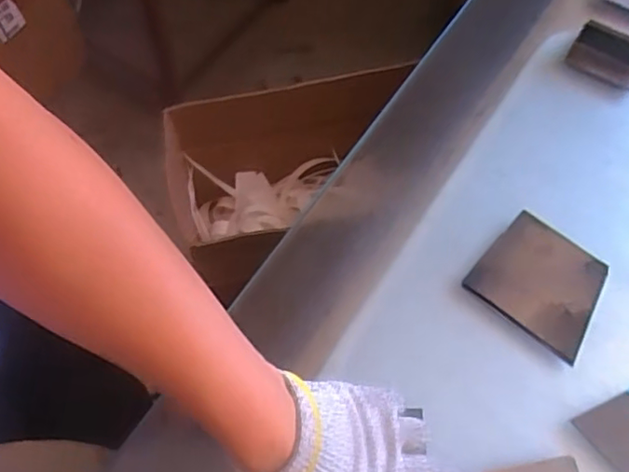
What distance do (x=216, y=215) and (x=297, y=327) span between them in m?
0.688

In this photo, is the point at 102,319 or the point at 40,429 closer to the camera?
the point at 102,319

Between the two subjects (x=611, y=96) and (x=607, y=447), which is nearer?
(x=607, y=447)

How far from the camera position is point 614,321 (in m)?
0.504

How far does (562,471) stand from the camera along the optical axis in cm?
44.2

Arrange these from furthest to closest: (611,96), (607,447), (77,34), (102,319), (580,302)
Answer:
(77,34), (611,96), (580,302), (607,447), (102,319)

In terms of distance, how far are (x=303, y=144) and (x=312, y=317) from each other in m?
0.644

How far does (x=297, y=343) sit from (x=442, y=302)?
0.128 metres

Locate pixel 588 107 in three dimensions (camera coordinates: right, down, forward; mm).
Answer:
(266, -126, 607)

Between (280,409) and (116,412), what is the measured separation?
381mm

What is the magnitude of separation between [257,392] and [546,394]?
0.273 m

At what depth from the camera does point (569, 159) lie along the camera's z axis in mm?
575

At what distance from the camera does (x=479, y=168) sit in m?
0.566

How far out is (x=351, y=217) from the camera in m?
0.528

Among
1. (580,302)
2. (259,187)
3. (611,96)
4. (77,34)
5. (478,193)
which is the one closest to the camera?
(580,302)

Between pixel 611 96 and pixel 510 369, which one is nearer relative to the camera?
pixel 510 369

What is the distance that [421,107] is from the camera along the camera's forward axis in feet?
1.920

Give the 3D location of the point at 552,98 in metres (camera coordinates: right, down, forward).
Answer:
(0.234, -0.137, 0.611)

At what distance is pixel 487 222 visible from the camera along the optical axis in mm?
538

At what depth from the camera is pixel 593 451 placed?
1.494 feet

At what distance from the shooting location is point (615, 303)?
0.512 m

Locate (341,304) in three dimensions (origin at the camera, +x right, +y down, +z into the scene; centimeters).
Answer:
(2.1, 5.7, 48.8)

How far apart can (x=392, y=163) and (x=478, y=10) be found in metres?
0.227
